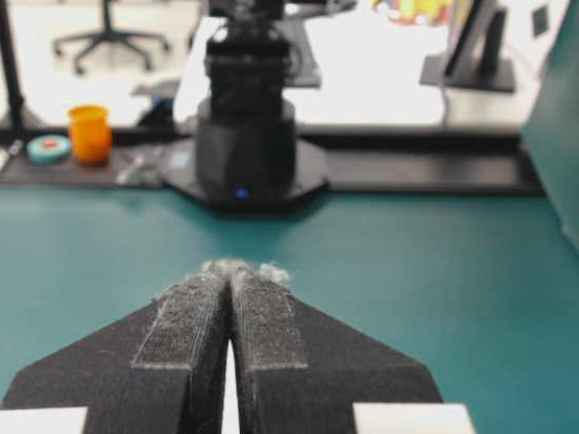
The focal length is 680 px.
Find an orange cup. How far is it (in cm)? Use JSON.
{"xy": [91, 136], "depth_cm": 85.4}
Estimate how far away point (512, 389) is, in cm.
53.7
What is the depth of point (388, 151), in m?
0.920
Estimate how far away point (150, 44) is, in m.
3.093
